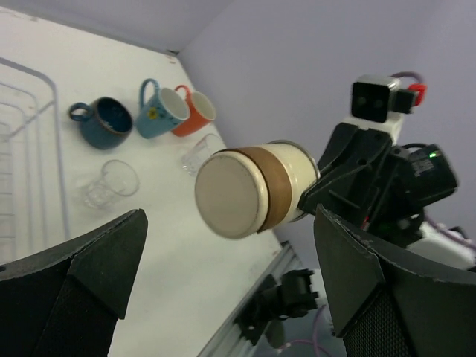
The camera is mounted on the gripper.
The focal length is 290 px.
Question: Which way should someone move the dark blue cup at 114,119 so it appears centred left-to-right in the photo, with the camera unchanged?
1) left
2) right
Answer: 2)

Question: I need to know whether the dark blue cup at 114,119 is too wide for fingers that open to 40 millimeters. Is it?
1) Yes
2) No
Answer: 1)

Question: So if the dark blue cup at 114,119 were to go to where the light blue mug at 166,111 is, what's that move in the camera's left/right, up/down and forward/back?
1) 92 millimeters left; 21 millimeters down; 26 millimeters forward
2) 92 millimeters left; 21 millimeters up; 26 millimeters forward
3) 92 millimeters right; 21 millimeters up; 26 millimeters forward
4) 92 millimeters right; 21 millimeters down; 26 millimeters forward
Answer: 3)

